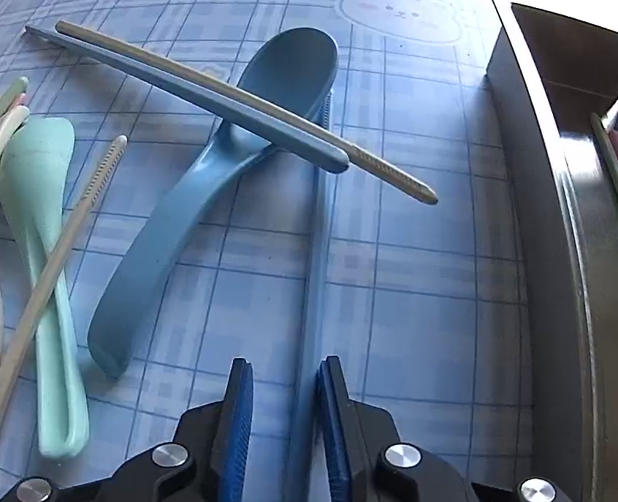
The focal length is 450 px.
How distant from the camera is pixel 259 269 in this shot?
0.481 feet

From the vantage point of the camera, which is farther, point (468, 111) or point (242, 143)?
point (468, 111)

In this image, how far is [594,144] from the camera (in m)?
0.173

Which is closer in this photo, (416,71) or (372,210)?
(372,210)

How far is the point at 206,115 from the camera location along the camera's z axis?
0.177 metres

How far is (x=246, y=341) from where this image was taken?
0.447 feet

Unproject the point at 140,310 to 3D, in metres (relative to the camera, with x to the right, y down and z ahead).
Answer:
(-0.049, 0.017, 0.124)

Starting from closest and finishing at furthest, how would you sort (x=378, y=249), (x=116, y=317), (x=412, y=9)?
(x=116, y=317)
(x=378, y=249)
(x=412, y=9)

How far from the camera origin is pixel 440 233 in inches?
6.03

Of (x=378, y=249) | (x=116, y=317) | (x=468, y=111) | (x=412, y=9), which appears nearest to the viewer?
(x=116, y=317)

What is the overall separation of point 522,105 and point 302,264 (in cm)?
9.7

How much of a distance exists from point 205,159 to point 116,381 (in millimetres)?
79

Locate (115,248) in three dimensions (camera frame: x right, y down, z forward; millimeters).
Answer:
(-69, -1, 150)

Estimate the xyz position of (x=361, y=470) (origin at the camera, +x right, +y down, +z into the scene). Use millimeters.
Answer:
(10, 41, 77)

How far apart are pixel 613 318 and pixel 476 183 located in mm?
75

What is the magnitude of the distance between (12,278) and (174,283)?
0.225 feet

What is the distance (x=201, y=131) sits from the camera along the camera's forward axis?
17.3 centimetres

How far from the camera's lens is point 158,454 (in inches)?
2.98

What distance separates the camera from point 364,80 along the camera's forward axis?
18.6 centimetres

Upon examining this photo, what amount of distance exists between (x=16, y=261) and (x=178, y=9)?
158 mm

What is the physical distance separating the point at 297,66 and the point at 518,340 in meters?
0.128

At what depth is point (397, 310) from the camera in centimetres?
14.1

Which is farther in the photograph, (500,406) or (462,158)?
(462,158)
